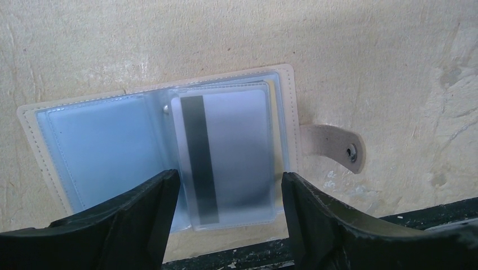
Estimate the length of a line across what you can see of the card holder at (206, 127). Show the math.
Real span ≈ 16.2 cm
Opposite edges: (46, 179), (295, 140)
Span in the image = √((295 - 46)² + (179 - 140)²) = 252 px
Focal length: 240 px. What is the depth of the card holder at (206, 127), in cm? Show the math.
Depth = focal length · real span / span in the image = 240 · 16.2 / 252 = 15.4 cm
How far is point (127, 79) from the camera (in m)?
0.143
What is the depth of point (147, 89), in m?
0.145
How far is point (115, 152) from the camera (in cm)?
14.6
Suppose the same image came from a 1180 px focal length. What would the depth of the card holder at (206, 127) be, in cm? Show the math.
Depth = focal length · real span / span in the image = 1180 · 16.2 / 252 = 75.9 cm
